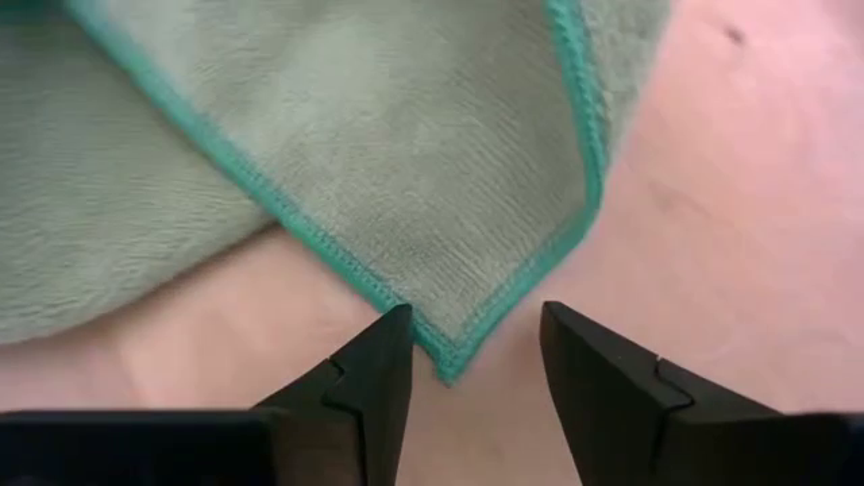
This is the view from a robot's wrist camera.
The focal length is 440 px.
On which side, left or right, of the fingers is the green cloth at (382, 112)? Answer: Left, judging by the image.
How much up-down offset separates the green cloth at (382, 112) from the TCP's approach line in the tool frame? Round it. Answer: Shift 5 centimetres up to line up.
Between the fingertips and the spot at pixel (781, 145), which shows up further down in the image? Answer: The fingertips are further down in the image.
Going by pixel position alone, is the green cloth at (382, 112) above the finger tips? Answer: Yes.
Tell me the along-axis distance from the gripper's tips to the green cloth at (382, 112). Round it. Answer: Close to 3 centimetres.
